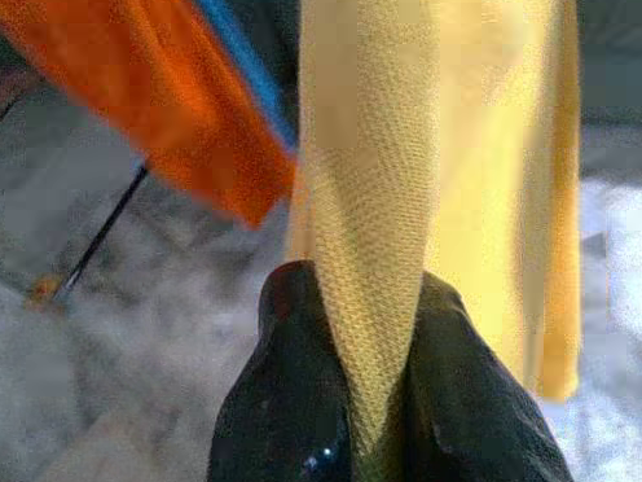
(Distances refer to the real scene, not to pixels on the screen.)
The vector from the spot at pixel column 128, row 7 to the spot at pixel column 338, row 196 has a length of 60.2cm.
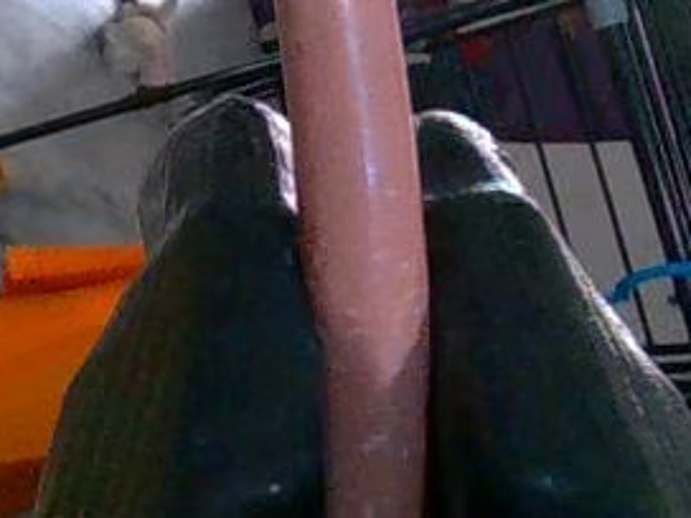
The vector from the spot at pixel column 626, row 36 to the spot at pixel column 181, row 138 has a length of 71.9cm.
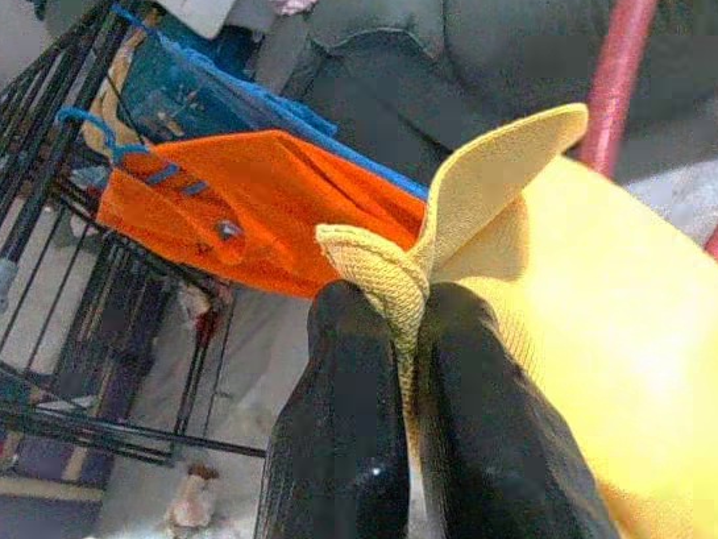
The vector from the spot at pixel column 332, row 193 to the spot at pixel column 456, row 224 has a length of 54.3cm.
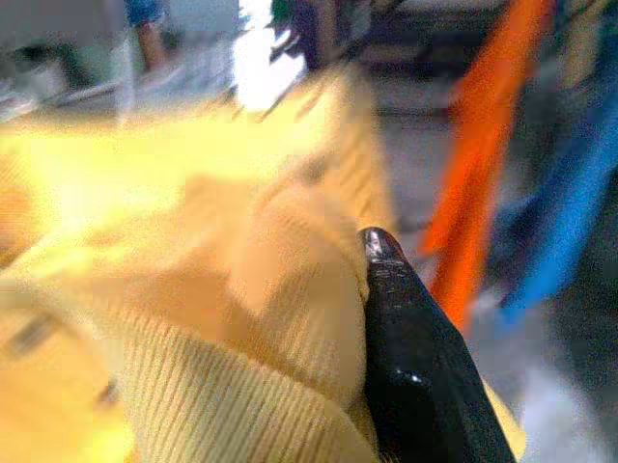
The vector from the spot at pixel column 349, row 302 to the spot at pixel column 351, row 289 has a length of 0.3cm.
